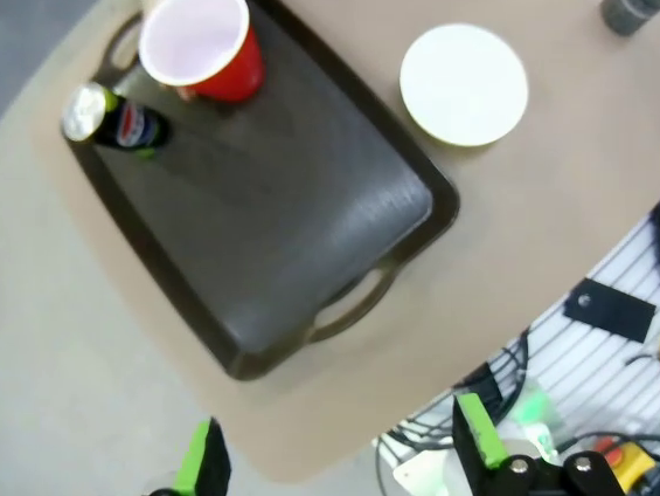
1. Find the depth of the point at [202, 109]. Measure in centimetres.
40.8 cm
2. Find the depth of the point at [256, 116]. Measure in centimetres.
39.9 cm
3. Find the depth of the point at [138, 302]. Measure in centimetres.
42.8 cm
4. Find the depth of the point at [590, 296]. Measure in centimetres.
49.9 cm
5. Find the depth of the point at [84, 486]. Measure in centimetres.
138.1 cm
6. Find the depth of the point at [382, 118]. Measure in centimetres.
36.9 cm
